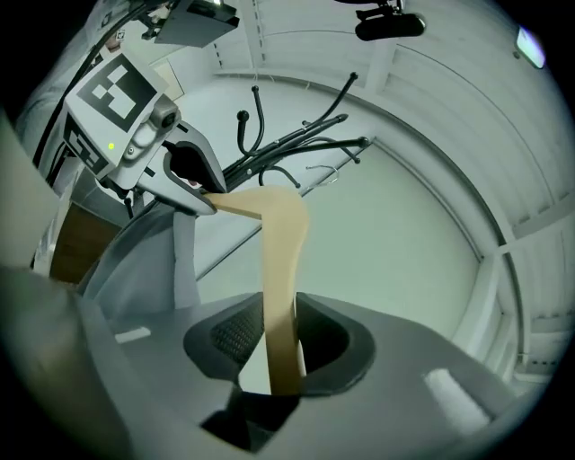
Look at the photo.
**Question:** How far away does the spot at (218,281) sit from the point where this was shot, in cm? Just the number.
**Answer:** 67.6

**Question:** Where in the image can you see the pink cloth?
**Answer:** Not in this picture

